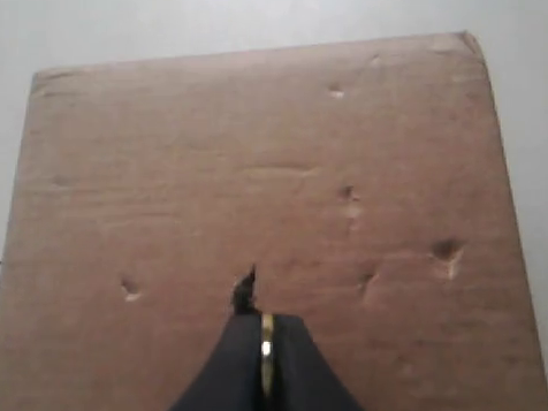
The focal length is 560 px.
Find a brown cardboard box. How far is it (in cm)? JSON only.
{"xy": [245, 162], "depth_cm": 15.1}
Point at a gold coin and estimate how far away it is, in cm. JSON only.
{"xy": [265, 345], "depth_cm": 10.1}
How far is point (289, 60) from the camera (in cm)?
16.1
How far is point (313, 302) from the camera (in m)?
0.14
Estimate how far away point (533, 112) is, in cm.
25.7
